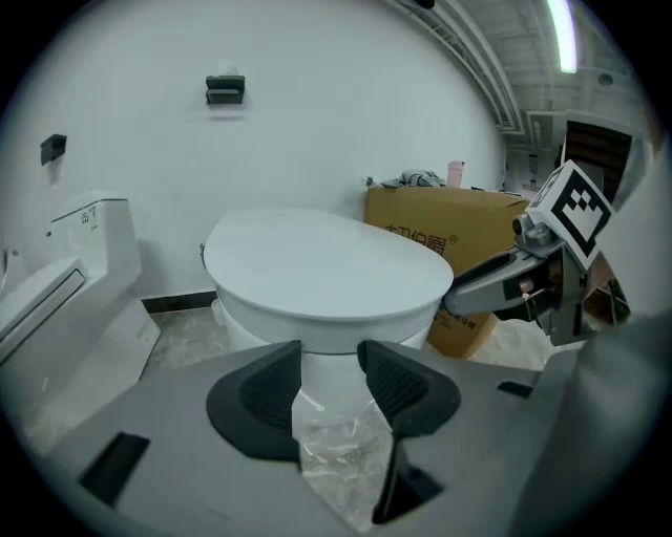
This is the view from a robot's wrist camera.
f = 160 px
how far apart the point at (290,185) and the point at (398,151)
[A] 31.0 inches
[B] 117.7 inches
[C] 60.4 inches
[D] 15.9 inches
A
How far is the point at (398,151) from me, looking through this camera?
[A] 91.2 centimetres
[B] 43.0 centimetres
A
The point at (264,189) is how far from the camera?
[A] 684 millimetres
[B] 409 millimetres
A
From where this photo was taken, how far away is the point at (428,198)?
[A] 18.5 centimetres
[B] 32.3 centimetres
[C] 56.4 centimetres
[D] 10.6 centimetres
C
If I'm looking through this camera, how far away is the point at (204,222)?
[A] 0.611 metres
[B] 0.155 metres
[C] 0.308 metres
A
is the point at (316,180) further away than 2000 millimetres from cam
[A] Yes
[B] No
B
